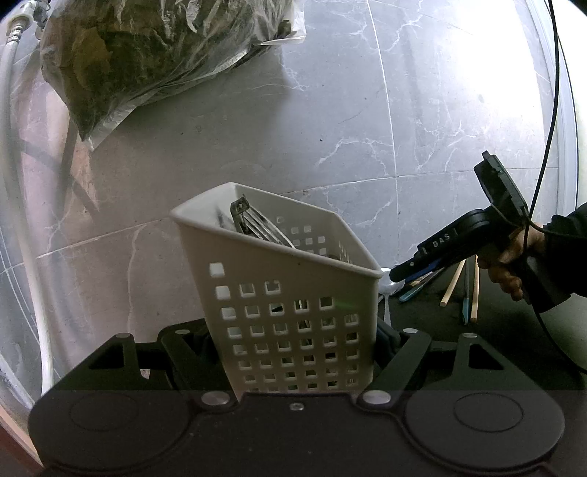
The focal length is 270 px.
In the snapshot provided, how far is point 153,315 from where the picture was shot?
328 millimetres

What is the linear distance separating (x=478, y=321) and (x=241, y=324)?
0.274 m

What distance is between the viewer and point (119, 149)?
0.842ft

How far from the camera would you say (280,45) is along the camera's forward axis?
27.3cm

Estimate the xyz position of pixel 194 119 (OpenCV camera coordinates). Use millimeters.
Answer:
(-119, -152, 276)

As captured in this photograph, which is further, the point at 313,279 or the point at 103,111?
the point at 103,111

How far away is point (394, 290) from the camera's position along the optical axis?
336mm

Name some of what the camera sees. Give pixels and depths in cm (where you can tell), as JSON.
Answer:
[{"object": "white perforated utensil basket", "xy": [294, 312], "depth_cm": 9.9}, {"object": "white hose", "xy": [22, 220]}]

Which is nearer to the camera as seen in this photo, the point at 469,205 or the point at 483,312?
the point at 483,312

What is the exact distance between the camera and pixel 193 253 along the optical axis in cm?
9.7

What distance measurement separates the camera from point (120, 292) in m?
0.305

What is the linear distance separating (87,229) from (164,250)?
11.0 cm

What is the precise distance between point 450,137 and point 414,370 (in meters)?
0.450

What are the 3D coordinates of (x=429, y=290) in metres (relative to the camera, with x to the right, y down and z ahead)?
(0.175, 0.052, 0.332)

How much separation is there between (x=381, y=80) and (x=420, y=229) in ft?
0.788

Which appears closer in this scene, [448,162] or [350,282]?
[350,282]

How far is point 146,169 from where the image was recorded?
276 millimetres

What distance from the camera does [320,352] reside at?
104 mm
